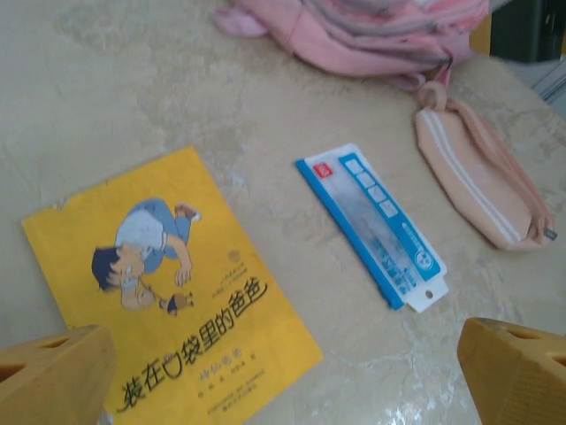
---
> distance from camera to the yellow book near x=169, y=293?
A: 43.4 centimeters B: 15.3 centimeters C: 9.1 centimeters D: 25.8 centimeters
D
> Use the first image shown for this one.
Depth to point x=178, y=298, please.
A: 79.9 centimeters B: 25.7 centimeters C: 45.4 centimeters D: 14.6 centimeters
B
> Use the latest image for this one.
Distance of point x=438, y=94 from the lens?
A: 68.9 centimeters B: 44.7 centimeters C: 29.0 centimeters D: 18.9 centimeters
B
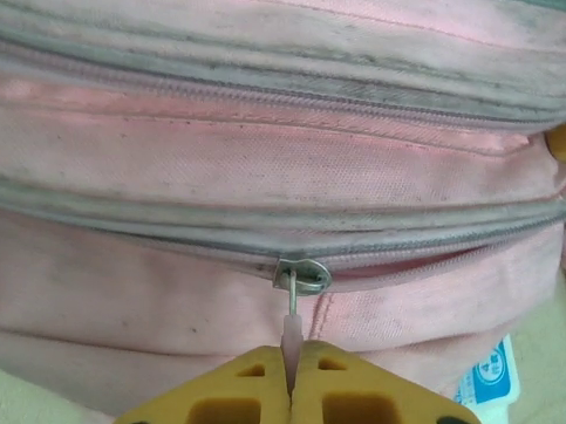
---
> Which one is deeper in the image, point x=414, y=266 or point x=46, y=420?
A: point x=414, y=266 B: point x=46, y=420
B
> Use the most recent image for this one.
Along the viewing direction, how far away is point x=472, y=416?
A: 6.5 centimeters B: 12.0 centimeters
A
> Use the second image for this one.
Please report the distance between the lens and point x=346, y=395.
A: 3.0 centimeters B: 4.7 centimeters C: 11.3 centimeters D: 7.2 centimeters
D
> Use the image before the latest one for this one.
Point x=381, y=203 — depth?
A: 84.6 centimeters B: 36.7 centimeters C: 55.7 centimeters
B
